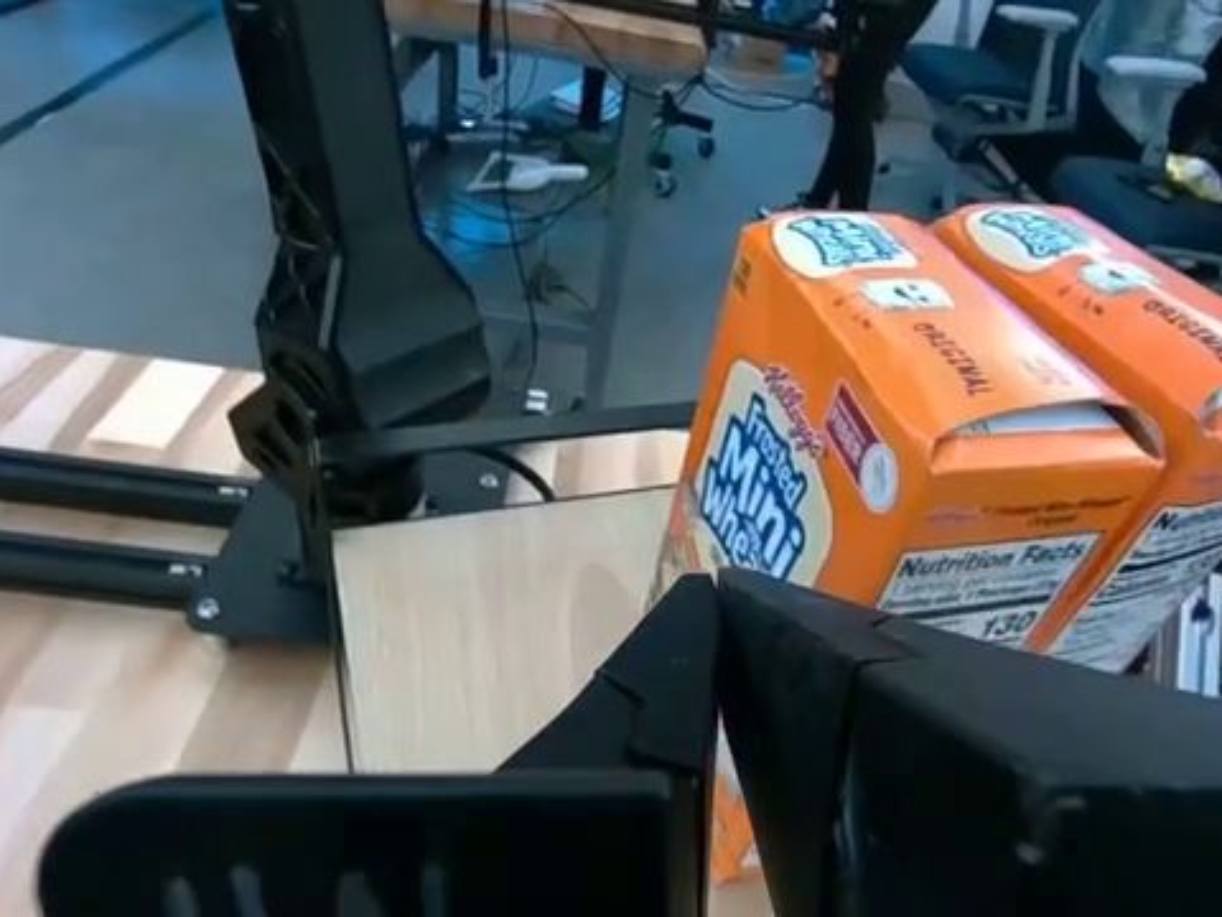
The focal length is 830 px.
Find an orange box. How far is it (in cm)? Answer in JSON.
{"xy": [920, 462], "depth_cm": 11.2}
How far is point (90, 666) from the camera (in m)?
0.351
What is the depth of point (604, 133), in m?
2.592
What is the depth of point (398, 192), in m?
0.290
